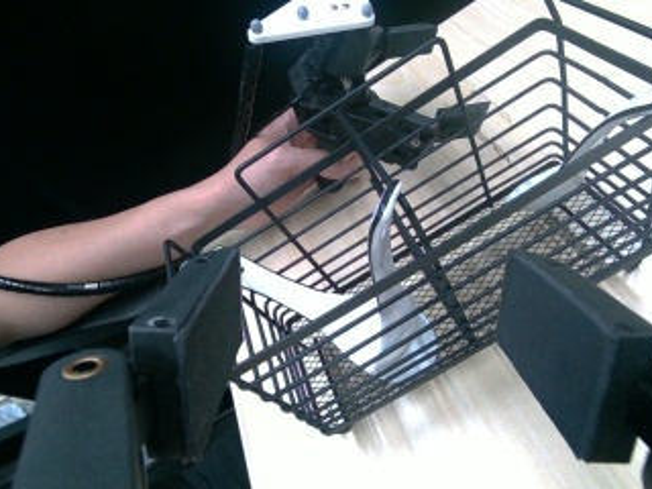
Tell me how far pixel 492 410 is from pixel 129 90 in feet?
3.543

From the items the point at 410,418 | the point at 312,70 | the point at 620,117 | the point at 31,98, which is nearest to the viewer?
the point at 620,117

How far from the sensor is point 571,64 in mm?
201

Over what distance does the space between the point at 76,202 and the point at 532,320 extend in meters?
1.358

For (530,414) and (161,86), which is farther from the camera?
(161,86)

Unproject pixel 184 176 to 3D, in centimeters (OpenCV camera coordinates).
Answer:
(-40.5, -19.6, 126.9)

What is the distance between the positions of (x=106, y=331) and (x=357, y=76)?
30.0cm

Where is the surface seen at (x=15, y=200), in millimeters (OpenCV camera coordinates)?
(-808, -114, 1147)

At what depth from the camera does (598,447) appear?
2.82 inches

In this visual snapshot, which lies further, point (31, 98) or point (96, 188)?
point (96, 188)

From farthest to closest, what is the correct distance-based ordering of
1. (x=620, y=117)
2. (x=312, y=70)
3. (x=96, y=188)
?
(x=96, y=188)
(x=312, y=70)
(x=620, y=117)

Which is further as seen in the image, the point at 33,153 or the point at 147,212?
the point at 33,153

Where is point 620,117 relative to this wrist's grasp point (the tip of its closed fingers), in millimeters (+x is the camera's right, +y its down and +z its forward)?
(97, -53, 47)

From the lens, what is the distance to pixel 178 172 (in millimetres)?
1253

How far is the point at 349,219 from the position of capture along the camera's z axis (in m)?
0.366

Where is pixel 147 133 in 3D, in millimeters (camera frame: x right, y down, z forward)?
(-460, -287, 1143)

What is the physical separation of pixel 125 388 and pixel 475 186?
1.000 feet

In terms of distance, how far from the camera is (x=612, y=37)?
1.131ft

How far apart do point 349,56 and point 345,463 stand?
247mm

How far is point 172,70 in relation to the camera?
104.3 cm

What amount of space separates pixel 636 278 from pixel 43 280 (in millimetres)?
414

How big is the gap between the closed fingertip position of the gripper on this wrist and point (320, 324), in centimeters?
6.0

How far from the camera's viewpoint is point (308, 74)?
28.6 centimetres

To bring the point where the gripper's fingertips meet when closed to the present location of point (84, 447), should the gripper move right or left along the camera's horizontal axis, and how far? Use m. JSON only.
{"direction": "left", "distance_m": 0.037}

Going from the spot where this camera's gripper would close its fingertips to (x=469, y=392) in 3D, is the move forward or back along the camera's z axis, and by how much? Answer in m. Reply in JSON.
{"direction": "forward", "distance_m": 0.141}

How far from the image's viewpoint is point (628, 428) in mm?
70

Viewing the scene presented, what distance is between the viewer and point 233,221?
0.222 meters
